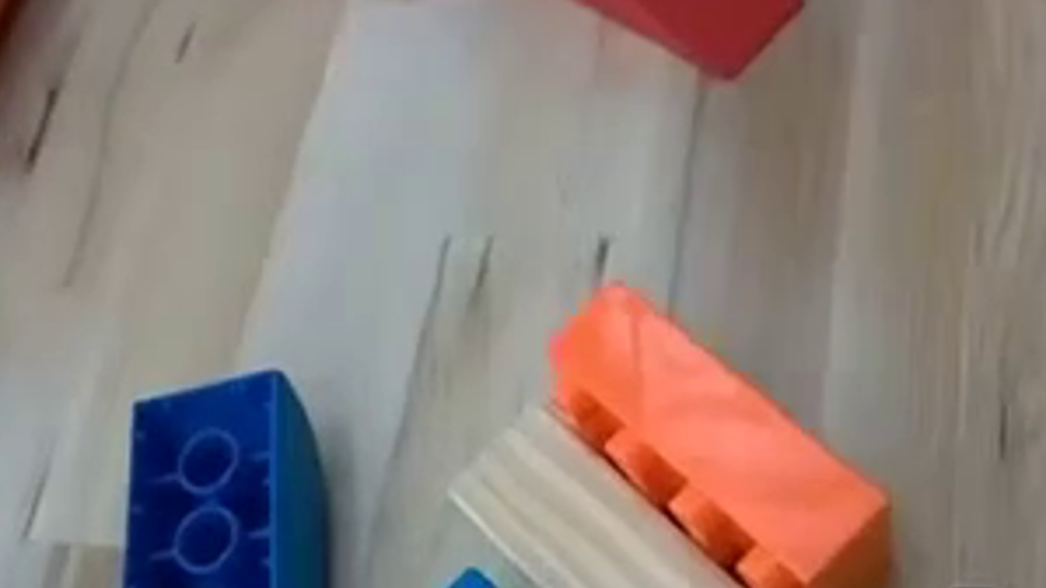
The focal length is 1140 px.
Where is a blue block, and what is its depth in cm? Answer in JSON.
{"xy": [225, 561], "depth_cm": 21.0}
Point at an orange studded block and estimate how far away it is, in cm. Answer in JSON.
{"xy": [760, 495], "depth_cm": 18.3}
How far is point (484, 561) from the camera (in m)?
0.223
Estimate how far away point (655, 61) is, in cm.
26.3
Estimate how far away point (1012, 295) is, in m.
0.220
